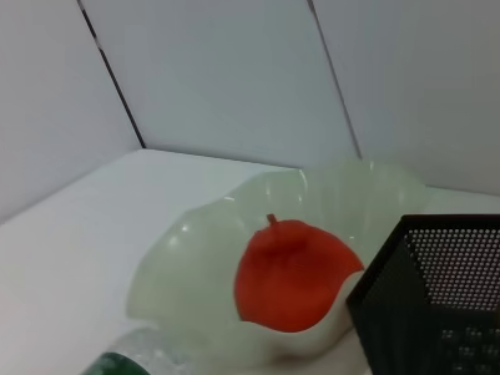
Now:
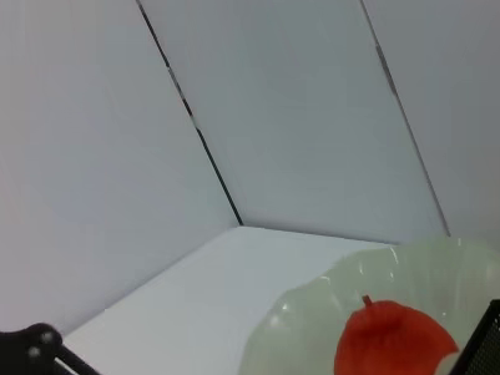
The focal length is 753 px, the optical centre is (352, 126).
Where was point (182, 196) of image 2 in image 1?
[79, 113]
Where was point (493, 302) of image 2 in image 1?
[403, 217]
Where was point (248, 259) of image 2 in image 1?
[149, 182]
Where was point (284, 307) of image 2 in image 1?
[184, 227]
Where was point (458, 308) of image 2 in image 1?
[367, 231]
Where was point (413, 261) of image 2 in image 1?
[322, 183]
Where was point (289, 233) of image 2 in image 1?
[195, 157]
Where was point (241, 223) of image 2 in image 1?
[143, 146]
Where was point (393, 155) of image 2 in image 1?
[307, 75]
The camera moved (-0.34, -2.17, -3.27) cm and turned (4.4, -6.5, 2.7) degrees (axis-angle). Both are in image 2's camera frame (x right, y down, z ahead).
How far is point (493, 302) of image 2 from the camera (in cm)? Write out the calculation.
Match in image 1: (403, 217)
Lens distortion: small
Without the rotation = (403, 217) rotated by (-4.4, 6.5, -2.7) degrees = (497, 274)
Shift in y = 274 − 302 = -28 px
Pixels from centre = 274 − 126 = 148 px
Depth = (focal length × move down − pixels from centre × move ahead) ÷ shift = (753 × (-2.17) − 148 × (-3.27)) ÷ (-28) = (-1634.01 − (-483.96)) ÷ (-28) = -1150.05 ÷ (-28) = 41.1 cm
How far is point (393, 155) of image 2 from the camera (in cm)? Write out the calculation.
Match in image 1: (307, 75)
Lens distortion: small
Without the rotation = (307, 75) rotated by (-4.4, 6.5, -2.7) degrees = (392, 133)
Shift in y = 133 − 155 = -22 px
Pixels from centre = 133 − 126 = 7 px
Depth = (focal length × move down − pixels from centre × move ahead) ÷ shift = (753 × (-2.17) − 7 × (-3.27)) ÷ (-22) = (-1634.01 − (-22.89)) ÷ (-22) = -1611.12 ÷ (-22) = 73.2 cm
